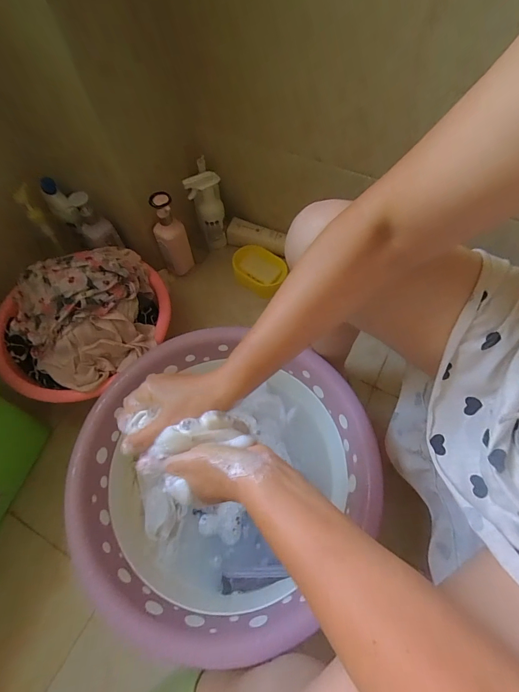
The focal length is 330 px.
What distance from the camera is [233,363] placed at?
0.321 m

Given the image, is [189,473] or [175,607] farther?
[175,607]

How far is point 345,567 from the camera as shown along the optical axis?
21.9 cm

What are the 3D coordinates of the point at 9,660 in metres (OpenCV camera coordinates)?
(-0.437, 0.550, 0.576)

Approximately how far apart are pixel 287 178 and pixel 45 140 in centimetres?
57.0

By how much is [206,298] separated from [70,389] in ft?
1.325

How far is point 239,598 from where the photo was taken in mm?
545

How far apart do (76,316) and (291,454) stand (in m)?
0.499

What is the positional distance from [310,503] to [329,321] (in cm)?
16.1

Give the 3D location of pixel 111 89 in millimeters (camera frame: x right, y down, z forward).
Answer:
(-283, -491, 632)

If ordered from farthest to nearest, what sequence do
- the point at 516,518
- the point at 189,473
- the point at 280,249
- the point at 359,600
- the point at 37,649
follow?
1. the point at 280,249
2. the point at 37,649
3. the point at 516,518
4. the point at 189,473
5. the point at 359,600

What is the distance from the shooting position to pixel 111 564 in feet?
1.619

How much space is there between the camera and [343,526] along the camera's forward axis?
24.3 centimetres

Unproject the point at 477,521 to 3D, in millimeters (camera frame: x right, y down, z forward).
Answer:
(218, 175, 329)

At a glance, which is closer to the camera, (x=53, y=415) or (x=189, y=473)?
(x=189, y=473)

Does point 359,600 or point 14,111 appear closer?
point 359,600

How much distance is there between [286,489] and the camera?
0.855ft

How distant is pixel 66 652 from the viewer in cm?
57.7

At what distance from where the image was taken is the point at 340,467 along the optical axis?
64.4 centimetres

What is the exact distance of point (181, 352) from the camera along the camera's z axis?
0.639 m

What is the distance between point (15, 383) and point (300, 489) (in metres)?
0.667

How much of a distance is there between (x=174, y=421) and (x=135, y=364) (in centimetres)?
34.5

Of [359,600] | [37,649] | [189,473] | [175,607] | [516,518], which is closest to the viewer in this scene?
[359,600]
